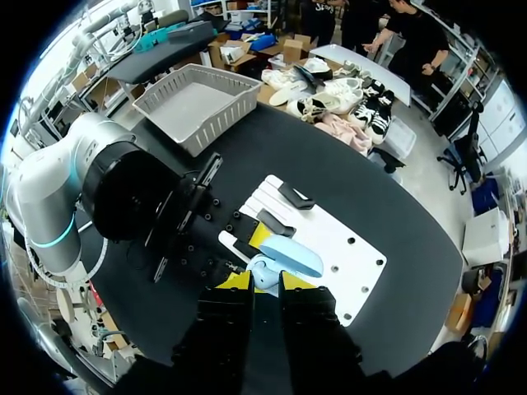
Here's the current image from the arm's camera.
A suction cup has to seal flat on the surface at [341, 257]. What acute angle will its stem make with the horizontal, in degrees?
90

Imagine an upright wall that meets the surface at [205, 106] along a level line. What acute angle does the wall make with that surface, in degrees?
89

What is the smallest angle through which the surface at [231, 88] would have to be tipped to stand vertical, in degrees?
8

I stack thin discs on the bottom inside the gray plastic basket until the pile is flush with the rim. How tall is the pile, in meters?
0.078

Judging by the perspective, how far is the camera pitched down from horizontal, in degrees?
69

